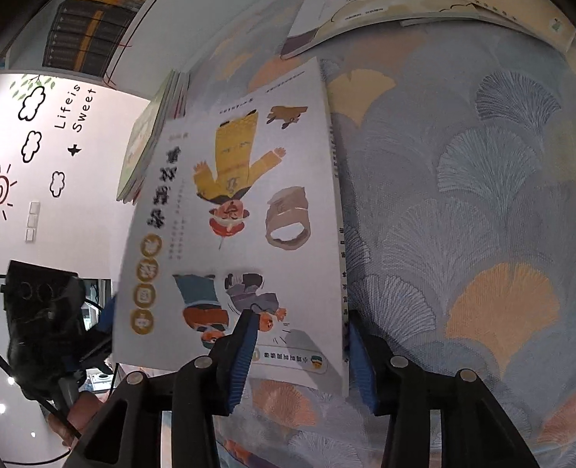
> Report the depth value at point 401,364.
~6.7 cm.
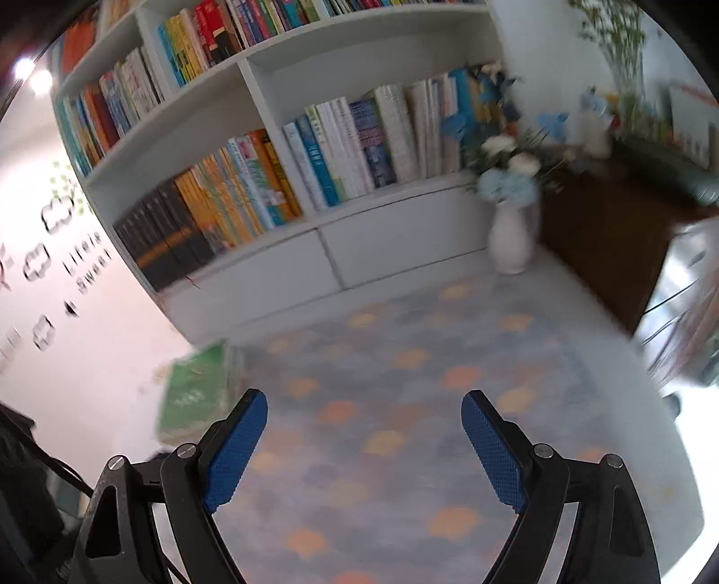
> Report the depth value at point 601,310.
~37.8 cm.
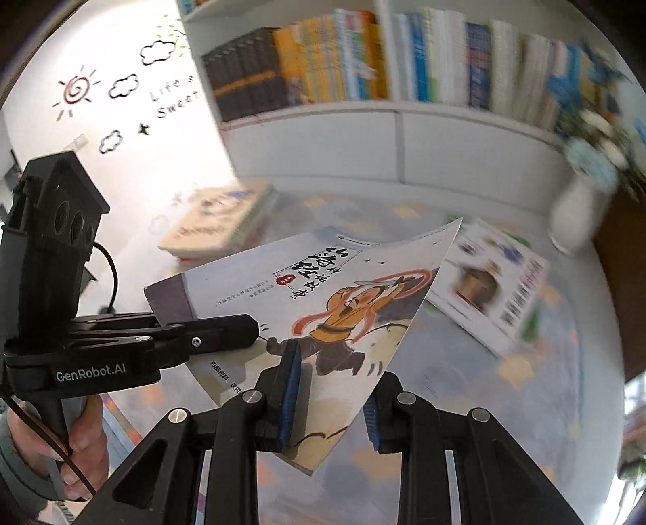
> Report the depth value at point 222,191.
~48.0 cm.
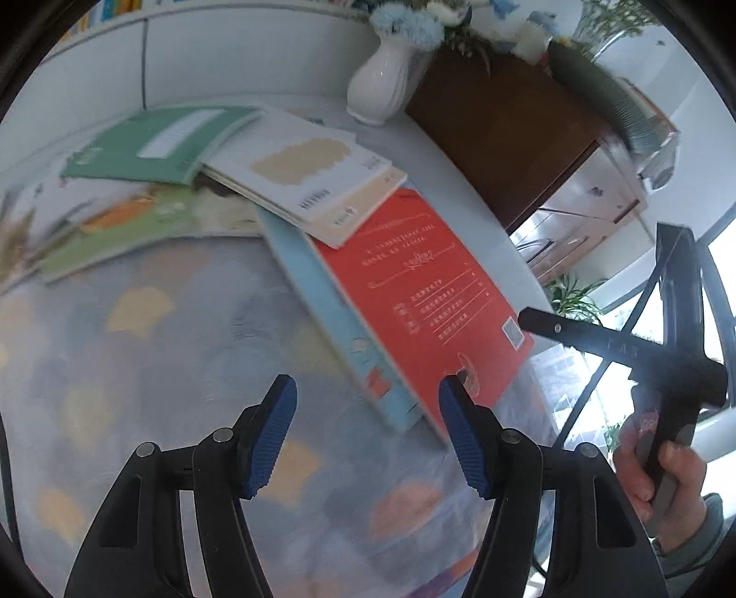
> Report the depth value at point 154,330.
~15.4 cm.
